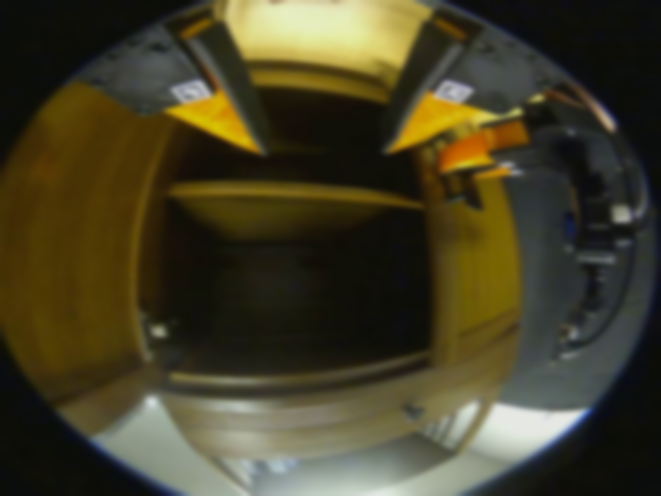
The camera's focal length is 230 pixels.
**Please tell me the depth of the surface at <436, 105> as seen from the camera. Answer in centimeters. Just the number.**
7.6

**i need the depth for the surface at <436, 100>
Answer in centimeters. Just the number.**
7.2

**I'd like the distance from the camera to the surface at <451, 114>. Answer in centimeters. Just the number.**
8.2

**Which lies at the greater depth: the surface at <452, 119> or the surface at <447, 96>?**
surface at <452, 119>

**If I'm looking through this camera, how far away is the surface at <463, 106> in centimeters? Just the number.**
7.3

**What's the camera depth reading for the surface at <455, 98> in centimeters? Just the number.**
6.2

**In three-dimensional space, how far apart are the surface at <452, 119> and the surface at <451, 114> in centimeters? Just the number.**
0.6

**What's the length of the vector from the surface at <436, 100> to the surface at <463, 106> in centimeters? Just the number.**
1.6

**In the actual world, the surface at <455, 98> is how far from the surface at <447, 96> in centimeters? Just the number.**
0.4

